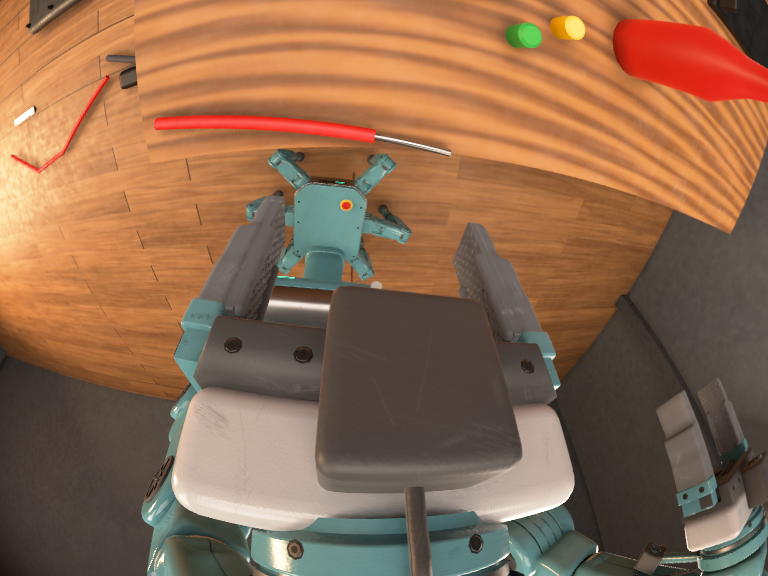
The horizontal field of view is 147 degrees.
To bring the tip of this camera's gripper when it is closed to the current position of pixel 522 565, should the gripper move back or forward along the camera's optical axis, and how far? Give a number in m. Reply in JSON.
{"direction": "forward", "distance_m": 0.042}

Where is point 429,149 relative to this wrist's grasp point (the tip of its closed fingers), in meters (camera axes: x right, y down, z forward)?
(0.073, -0.179, 0.261)

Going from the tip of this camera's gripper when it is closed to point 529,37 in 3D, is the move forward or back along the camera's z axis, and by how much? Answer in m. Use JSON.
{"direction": "forward", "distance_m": 0.118}

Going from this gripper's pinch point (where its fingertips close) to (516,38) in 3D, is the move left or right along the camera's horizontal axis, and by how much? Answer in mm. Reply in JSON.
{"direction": "right", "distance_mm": 189}

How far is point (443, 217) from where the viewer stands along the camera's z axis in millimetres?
1471

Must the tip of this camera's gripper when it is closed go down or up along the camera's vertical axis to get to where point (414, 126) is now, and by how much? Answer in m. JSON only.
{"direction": "up", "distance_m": 0.214}

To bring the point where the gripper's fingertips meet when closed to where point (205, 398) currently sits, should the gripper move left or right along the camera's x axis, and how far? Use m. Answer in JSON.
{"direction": "left", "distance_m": 0.034}

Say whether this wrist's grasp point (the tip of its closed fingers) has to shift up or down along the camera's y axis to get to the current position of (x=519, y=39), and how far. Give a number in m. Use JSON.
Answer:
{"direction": "up", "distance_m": 0.310}

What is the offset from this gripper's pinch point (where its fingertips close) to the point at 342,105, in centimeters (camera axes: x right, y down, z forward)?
(-5.6, -23.5, 22.3)

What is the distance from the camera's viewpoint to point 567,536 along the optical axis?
207 mm

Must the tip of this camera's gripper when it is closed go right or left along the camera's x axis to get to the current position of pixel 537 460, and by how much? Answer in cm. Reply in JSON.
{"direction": "right", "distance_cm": 4.1}

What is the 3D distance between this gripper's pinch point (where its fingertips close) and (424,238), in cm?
142.9

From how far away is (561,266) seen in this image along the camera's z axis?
174.9 centimetres

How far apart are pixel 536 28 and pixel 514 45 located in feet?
0.162

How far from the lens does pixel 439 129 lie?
0.412 m

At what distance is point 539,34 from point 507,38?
0.053 m

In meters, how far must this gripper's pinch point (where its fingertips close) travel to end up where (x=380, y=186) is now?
1.263

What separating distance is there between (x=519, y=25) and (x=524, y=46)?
0.108 ft

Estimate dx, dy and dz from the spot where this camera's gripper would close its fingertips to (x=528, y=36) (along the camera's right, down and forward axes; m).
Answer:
(0.202, -0.312, 0.117)

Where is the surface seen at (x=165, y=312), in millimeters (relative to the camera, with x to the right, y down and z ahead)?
(-1573, 176, 1755)
